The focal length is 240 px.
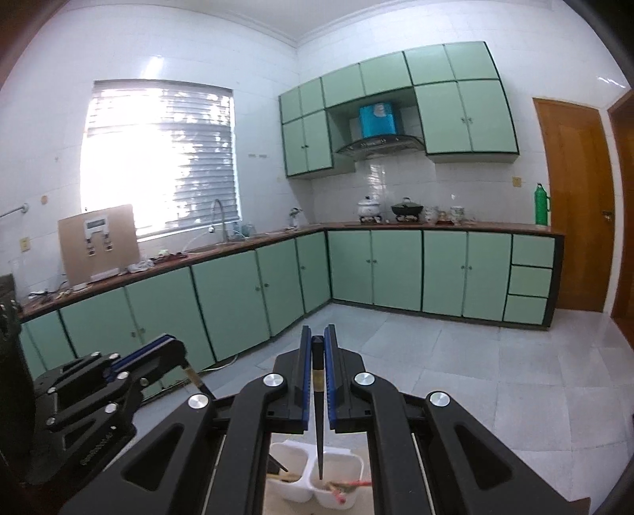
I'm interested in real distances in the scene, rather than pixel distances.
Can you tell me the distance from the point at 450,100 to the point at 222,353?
2.534 metres

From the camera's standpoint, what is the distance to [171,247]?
166.8 centimetres

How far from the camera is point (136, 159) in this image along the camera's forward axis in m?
1.315

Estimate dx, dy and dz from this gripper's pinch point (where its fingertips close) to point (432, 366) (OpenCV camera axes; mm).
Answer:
(703, 555, 1159)

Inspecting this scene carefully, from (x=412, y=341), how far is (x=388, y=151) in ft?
5.633

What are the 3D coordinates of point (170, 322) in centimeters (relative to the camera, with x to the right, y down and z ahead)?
(-85.6, 30.6, 120.6)

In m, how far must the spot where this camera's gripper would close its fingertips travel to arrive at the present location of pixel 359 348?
1.614

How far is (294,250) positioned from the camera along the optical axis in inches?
78.24

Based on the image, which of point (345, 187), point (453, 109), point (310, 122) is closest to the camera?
point (453, 109)

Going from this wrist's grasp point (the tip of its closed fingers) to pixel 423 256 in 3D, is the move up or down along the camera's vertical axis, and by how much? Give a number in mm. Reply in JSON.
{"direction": "up", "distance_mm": 141}

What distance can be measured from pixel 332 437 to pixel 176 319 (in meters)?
1.059

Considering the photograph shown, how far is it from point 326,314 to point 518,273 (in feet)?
5.572

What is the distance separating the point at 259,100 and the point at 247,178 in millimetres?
969

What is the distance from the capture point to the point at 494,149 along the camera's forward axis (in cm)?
127.6

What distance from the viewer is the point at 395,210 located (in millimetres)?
2041

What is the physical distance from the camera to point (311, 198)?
2.934 m

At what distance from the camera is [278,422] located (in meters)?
0.063

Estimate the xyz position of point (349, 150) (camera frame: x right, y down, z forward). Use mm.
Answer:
(291, -1095, 2025)

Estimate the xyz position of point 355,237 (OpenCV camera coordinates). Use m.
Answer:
(0.340, -0.294, 2.144)

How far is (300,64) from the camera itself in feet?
8.028

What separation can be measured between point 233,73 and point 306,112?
0.935 meters

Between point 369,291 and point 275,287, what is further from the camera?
point 369,291

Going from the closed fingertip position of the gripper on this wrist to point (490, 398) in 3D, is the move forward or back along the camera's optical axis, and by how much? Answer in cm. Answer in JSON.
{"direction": "forward", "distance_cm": 76.4}

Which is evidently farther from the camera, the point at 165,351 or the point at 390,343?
the point at 390,343

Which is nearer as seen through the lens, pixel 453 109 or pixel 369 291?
pixel 453 109

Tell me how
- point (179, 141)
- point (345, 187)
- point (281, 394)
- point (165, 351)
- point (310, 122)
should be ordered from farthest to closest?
point (345, 187) > point (310, 122) > point (179, 141) > point (165, 351) > point (281, 394)

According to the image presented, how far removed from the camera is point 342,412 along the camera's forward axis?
0.216 ft
